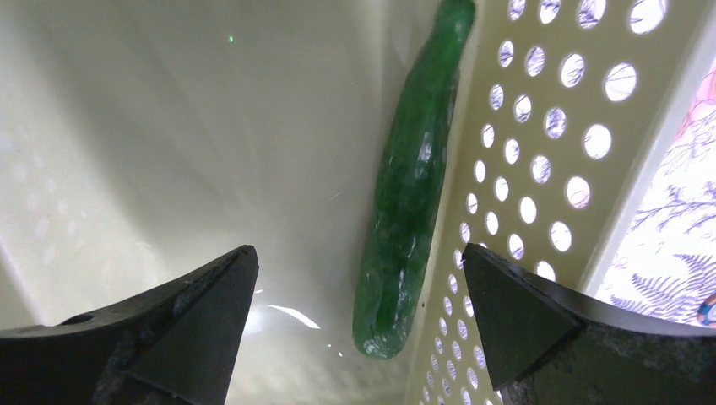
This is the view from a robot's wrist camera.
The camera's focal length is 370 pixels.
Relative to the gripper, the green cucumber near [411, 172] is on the right.
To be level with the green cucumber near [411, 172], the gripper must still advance 2.4 cm.
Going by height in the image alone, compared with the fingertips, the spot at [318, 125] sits higher.
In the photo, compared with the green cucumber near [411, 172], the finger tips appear lower.
